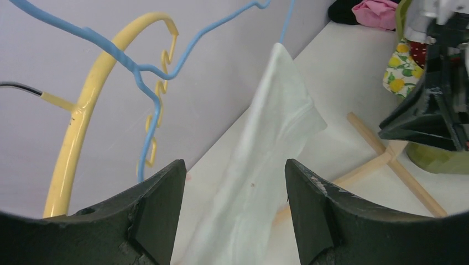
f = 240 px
Q: Is the pale white fabric skirt seen at (266, 149) less than 3.4 in away from the gripper tips or not? Yes or no?
A: No.
